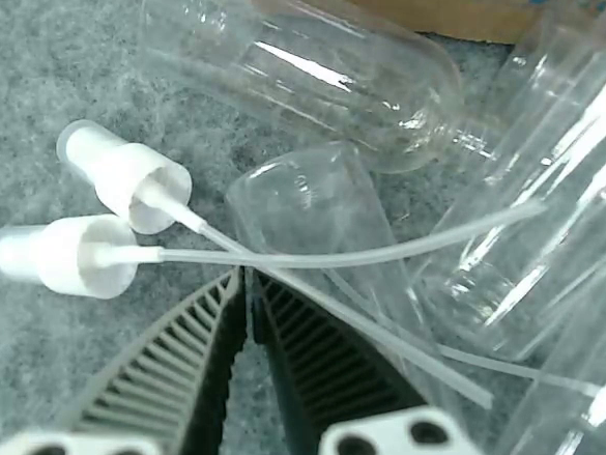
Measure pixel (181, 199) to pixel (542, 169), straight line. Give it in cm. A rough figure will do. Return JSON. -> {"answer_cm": 12}
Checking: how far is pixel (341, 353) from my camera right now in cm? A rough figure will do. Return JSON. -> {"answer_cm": 9}
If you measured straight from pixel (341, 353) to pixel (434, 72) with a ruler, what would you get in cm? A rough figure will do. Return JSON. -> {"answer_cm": 12}
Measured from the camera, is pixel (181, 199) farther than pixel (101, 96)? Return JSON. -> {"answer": false}
